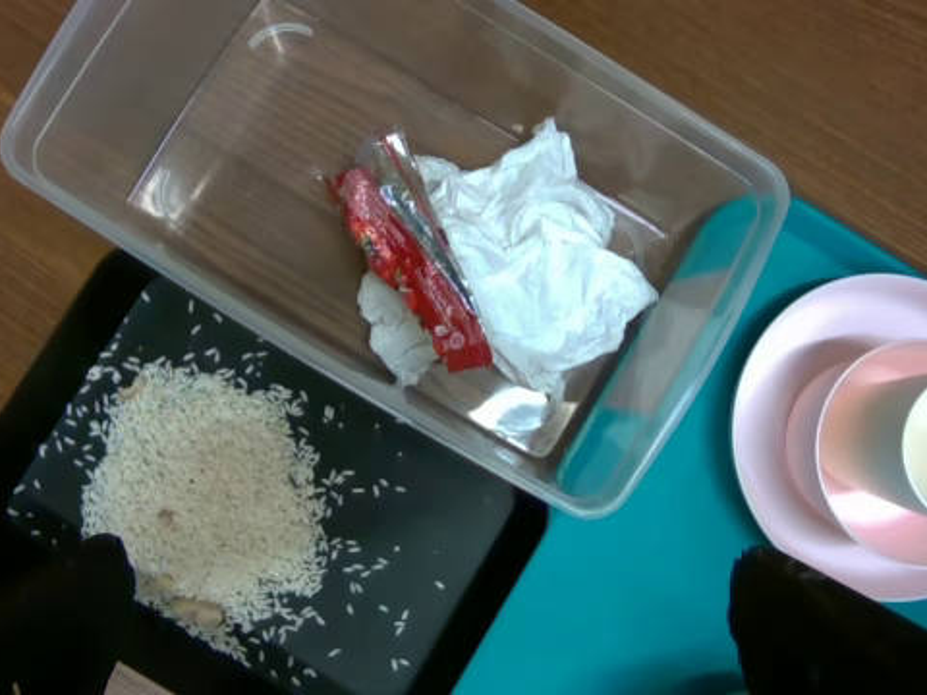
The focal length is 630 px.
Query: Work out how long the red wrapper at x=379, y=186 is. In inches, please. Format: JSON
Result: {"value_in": 5.0}
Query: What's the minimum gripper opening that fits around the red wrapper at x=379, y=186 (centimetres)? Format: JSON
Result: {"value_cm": 3.9}
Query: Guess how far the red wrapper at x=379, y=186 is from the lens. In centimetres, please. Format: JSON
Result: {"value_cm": 32.2}
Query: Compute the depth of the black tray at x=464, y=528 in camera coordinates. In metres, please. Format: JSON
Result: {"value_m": 0.364}
